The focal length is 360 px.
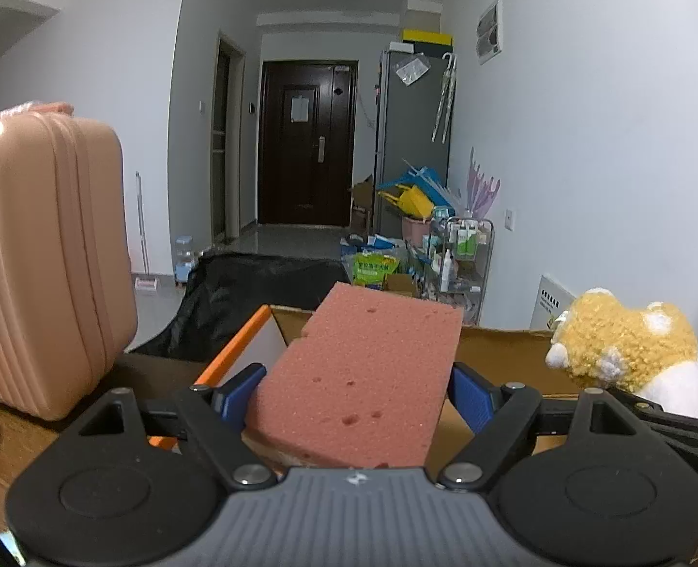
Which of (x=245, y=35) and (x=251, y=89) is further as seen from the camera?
(x=251, y=89)

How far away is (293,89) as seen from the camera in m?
3.97

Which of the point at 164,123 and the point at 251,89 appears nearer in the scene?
the point at 164,123

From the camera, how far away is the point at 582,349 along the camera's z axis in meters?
0.16

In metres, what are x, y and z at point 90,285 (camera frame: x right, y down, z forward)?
(-0.201, 0.002, 0.229)

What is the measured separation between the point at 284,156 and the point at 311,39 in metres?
1.54

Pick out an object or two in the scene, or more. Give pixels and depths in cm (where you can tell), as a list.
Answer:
- pink suitcase (46,257)
- open cardboard box (501,344): 27.7 cm
- pink sponge (360,382): 13.0 cm

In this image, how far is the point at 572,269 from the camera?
0.99 meters

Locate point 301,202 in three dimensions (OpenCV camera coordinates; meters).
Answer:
(-0.598, -1.020, 4.471)

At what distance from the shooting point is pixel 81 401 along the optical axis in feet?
0.79

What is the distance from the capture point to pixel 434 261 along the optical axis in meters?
1.94

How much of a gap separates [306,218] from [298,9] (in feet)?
8.73

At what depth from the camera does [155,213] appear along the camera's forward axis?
2.27 metres

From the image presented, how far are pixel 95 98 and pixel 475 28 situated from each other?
2712mm

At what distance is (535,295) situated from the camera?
1249 mm

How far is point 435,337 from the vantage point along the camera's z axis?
15.0cm

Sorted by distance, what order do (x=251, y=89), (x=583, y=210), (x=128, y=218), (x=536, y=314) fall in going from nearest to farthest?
(x=583, y=210) → (x=536, y=314) → (x=128, y=218) → (x=251, y=89)

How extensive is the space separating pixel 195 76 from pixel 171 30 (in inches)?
20.04
